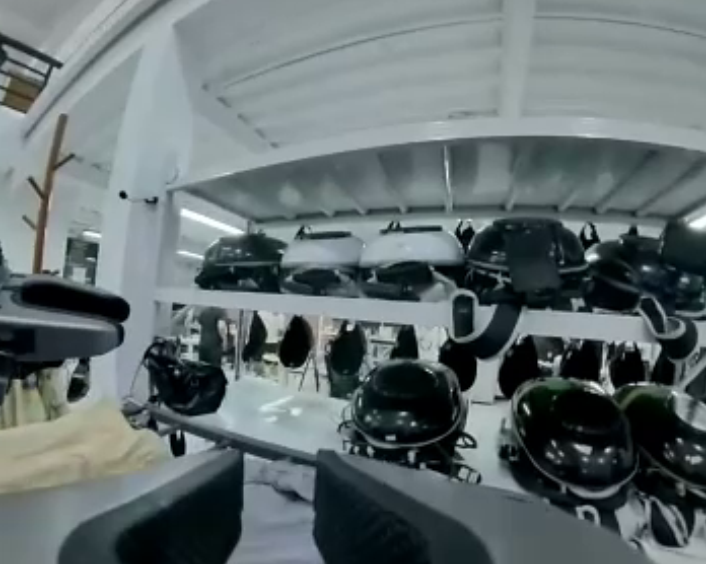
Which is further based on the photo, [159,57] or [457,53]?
[457,53]

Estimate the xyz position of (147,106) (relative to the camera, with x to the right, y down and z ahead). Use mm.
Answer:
(-790, -734, 967)

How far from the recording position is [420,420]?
2.481 ft

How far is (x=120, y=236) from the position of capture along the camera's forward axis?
0.915 meters

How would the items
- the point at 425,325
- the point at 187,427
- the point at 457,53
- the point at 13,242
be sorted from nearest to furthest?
the point at 187,427
the point at 425,325
the point at 457,53
the point at 13,242

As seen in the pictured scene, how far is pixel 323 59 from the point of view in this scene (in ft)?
5.478

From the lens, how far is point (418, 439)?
71.8cm

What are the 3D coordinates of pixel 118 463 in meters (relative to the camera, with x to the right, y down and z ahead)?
(-0.312, 0.253, 0.300)

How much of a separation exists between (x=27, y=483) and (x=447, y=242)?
3.060ft

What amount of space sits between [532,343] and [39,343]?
1.372 metres

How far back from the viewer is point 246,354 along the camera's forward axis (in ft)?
4.890

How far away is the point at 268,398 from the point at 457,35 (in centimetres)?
210.8

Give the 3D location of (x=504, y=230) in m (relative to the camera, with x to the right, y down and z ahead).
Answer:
(0.386, -0.132, 0.769)

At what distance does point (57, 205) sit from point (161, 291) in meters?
4.041

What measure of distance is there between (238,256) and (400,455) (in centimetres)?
76.4

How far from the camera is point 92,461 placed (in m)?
0.272

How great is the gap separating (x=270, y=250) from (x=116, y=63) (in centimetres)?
147.0

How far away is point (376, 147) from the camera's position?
0.761m

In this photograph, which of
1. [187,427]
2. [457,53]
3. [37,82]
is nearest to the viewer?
[187,427]

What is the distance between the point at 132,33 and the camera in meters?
1.158

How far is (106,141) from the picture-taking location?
196.8 cm

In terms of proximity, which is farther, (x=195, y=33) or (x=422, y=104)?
(x=422, y=104)
